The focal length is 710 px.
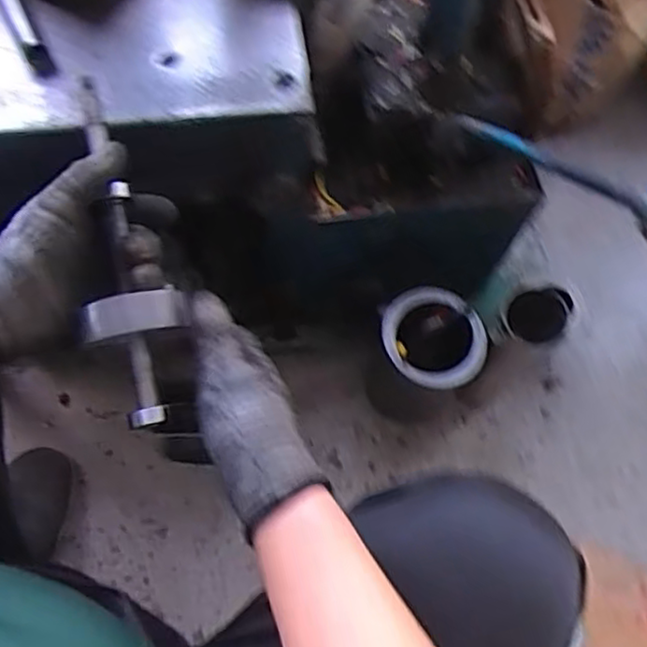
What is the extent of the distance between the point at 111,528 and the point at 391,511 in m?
0.528

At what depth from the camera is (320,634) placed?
36.4cm

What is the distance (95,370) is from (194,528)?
251 mm

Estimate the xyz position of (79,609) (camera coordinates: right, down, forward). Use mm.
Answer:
(-144, 168, 406)

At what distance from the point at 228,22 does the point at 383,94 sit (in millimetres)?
179

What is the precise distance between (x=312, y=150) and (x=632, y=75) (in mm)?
690

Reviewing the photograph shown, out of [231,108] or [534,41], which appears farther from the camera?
[534,41]

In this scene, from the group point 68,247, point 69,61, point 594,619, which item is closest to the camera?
point 68,247

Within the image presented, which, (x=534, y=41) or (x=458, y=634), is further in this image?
(x=534, y=41)

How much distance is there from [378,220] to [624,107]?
1.923ft

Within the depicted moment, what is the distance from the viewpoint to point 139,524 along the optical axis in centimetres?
87.7

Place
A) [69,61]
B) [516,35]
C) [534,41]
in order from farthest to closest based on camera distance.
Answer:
[516,35], [534,41], [69,61]

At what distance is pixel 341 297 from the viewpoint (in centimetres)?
92.7

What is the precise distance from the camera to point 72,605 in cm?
40.7

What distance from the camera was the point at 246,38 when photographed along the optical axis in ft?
2.099

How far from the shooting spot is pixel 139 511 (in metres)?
0.883

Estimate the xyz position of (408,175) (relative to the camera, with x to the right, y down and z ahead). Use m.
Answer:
(0.095, -0.167, 0.805)

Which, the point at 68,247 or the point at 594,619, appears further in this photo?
the point at 594,619

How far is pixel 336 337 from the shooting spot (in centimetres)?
99.5

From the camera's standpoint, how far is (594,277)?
105.8cm

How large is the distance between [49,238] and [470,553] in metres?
0.326

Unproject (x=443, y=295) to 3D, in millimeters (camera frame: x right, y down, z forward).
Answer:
(141, -32, 839)

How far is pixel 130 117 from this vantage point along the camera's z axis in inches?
23.68
